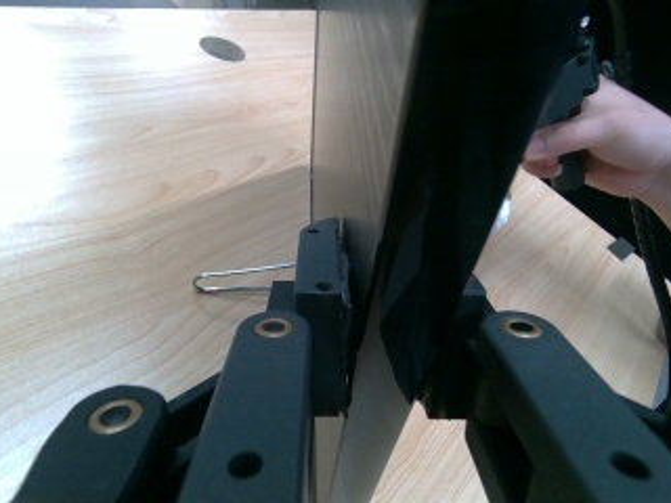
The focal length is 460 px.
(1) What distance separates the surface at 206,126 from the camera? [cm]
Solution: 37.9 centimeters
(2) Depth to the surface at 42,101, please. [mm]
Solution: 325 millimeters
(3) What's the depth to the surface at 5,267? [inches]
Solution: 9.2 inches
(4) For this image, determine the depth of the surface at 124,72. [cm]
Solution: 38.7 centimeters
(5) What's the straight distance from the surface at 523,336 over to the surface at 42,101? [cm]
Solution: 37.2 centimeters
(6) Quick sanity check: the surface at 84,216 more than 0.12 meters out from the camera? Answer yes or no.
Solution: Yes
